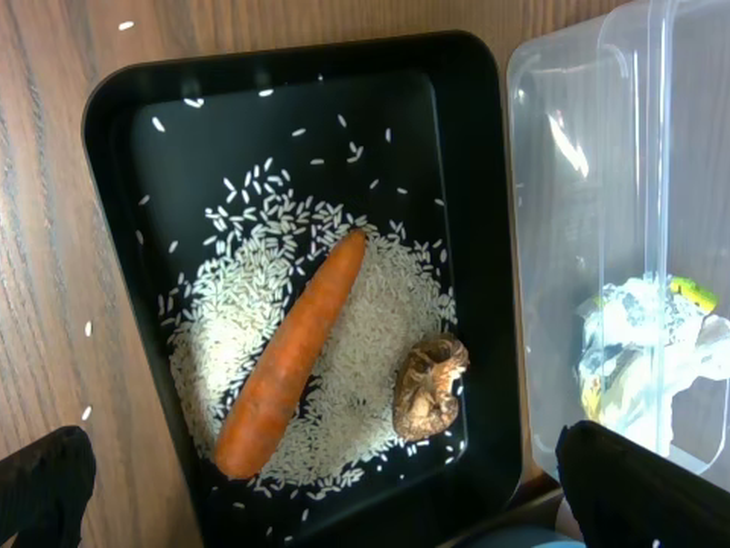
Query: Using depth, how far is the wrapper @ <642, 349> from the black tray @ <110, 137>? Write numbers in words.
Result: Three hundred forty millimetres
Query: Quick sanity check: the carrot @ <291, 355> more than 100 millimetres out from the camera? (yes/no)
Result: Yes
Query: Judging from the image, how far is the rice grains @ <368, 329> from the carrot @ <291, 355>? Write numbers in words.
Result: Fifty-four millimetres
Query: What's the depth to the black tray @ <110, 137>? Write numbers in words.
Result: One hundred ninety-eight millimetres
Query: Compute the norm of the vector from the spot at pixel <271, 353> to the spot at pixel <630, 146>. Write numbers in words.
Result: Two hundred seventy-seven millimetres
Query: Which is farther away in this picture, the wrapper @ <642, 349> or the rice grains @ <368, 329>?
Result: The wrapper
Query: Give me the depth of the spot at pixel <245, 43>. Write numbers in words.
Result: Two hundred nineteen millimetres
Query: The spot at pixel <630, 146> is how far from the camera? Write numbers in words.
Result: Three hundred forty-five millimetres
